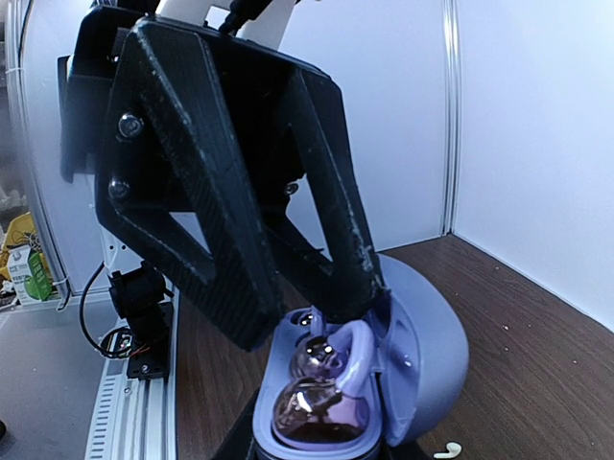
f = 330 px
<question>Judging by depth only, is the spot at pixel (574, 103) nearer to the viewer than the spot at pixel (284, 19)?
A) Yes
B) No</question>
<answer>B) No</answer>
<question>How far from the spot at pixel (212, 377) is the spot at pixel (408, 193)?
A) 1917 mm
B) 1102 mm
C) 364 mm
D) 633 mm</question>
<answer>D) 633 mm</answer>
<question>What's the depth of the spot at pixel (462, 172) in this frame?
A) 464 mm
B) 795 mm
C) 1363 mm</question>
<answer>B) 795 mm</answer>
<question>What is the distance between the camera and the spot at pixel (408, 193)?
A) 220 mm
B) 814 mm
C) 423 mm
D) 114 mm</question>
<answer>B) 814 mm</answer>
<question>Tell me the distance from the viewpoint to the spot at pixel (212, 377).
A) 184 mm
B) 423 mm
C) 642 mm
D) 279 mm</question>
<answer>B) 423 mm</answer>
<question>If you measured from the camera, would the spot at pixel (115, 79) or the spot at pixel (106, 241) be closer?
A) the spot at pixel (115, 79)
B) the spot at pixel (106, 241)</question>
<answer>A) the spot at pixel (115, 79)</answer>
